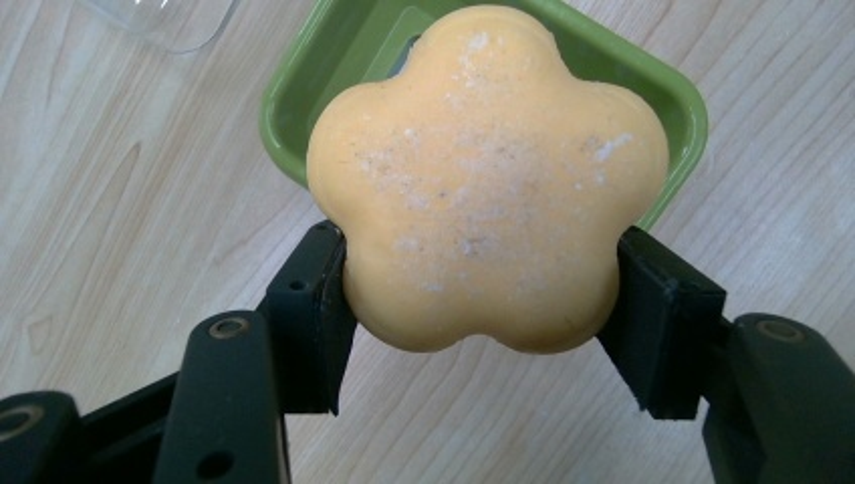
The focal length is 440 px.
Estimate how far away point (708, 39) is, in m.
0.158
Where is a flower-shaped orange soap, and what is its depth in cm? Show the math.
Position in the image: (489, 162)
Edges: (375, 335), (570, 75)
Span in pixels = √((570 - 375)² + (335 - 75)²) = 325 px
Physical span ≈ 5.7 cm
Distance = focal length · physical span / span in pixels = 440 · 5.7 / 325 = 7.7 cm
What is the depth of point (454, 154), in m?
0.072
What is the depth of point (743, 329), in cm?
6.7
